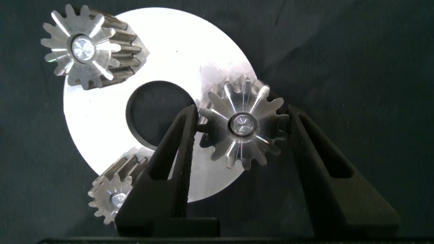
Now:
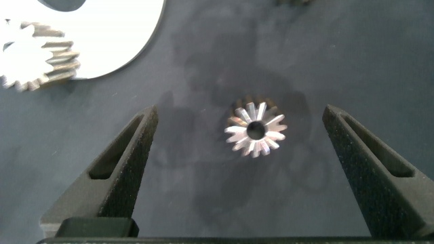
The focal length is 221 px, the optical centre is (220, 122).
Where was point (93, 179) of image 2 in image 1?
on the gripper
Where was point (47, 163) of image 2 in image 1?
out of view
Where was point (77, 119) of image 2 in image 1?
hidden
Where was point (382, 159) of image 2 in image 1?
on the gripper
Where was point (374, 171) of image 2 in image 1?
on the gripper
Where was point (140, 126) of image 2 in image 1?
on the gripper
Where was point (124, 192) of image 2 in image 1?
on the gripper
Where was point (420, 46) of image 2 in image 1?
out of view
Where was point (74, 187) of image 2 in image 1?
on the gripper
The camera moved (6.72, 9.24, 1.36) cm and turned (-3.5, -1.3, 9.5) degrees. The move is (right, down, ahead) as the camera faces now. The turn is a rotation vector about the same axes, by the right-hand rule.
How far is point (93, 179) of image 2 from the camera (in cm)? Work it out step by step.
In image 1: it moves with the camera, so can't triangulate
Depth by eye ≈ 8.0 cm
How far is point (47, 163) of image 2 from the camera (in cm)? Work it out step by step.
In image 1: out of view, so can't triangulate
Depth by eye ≈ 19.7 cm
